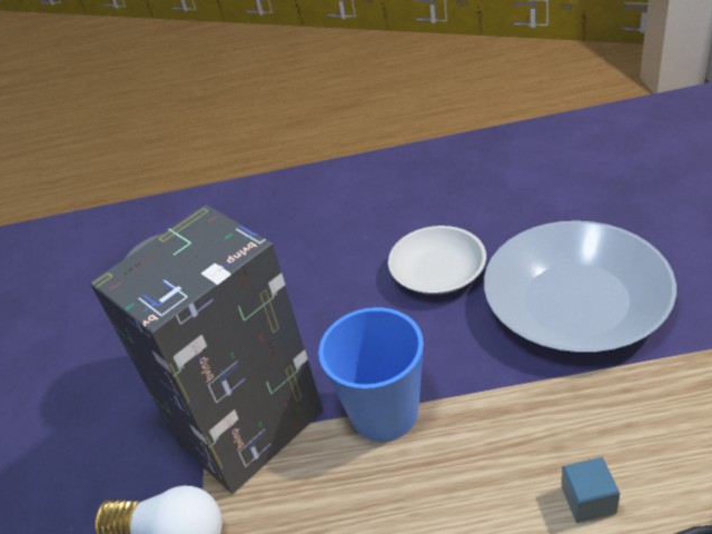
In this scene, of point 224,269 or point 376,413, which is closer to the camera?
point 224,269

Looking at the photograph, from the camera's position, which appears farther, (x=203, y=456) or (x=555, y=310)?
(x=555, y=310)

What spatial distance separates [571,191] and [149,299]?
43.6 cm

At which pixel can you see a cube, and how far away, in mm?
[590, 490], 468 mm

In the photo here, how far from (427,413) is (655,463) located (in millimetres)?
159

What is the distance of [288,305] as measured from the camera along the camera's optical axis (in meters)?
0.50

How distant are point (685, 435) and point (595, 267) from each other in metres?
0.17

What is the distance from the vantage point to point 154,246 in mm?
476

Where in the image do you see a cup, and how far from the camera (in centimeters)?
(375,359), 56.5 centimeters

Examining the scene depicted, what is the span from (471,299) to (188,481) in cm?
26.6

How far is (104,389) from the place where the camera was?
628 mm

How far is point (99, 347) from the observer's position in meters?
0.66

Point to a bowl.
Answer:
(437, 259)

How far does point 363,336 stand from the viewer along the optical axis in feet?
1.81

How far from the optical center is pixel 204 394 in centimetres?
47.2

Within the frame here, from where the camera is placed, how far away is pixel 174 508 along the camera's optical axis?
1.571 feet

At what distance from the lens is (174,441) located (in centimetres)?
57.9

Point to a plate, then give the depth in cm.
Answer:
(580,286), 62.4 cm

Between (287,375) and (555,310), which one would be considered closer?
(287,375)

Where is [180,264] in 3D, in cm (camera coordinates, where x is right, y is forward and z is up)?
(-10.5, 45.9, 0.2)

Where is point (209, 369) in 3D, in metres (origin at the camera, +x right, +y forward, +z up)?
(-0.089, 0.467, -0.063)
